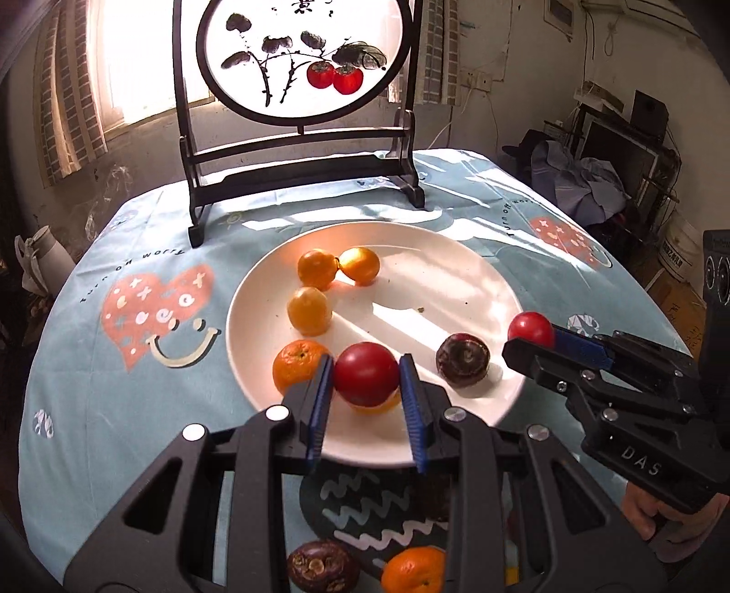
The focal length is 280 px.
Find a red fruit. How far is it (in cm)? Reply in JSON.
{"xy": [365, 374], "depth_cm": 11.3}
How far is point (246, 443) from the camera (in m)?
0.063
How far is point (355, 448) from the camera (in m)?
0.155
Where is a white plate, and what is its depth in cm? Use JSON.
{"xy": [456, 283], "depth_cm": 28.8}
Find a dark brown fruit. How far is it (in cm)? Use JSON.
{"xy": [462, 361], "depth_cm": 19.9}
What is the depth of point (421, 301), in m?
0.271
